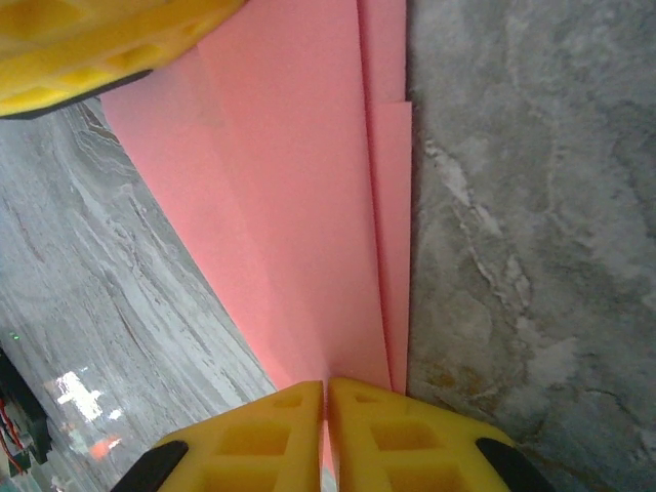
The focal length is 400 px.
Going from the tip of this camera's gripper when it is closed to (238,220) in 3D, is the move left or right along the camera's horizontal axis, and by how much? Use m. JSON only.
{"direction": "left", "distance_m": 0.022}

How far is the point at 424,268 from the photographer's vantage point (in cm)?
7.0

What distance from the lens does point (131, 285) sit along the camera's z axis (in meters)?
0.14

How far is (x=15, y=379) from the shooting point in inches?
13.14

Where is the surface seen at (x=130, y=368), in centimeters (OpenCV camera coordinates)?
(-8.5, 5.2, 17.0)

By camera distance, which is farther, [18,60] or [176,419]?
[176,419]

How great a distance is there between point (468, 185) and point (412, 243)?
0.01m

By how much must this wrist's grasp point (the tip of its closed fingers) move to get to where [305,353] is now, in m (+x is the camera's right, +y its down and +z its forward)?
(-0.007, -0.010, 0.000)

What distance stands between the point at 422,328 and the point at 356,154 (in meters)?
0.03

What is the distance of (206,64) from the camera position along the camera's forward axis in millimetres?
83

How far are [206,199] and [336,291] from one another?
42 mm

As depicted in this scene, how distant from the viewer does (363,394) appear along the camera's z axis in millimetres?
80

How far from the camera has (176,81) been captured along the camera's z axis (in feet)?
0.30

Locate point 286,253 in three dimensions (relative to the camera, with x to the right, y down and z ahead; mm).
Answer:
(-9, 2, 87)

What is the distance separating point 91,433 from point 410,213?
0.27 metres

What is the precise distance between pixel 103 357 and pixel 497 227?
7.60 inches

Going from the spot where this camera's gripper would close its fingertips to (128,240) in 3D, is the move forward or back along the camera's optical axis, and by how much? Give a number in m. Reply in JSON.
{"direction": "forward", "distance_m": 0.043}

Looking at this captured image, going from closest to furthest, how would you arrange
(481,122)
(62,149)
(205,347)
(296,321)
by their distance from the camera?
1. (481,122)
2. (296,321)
3. (205,347)
4. (62,149)

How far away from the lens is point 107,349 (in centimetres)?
18.1

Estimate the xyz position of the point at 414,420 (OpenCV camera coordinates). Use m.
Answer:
(0.015, 0.031, 0.071)

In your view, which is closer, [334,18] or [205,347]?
[334,18]

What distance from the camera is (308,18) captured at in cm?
6.6

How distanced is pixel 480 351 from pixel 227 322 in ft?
0.23

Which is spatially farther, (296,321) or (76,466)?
(76,466)

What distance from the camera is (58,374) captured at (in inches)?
9.90

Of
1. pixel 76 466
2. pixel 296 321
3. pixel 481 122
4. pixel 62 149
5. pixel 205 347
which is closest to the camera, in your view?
pixel 481 122

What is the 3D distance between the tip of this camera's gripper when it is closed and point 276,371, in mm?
18
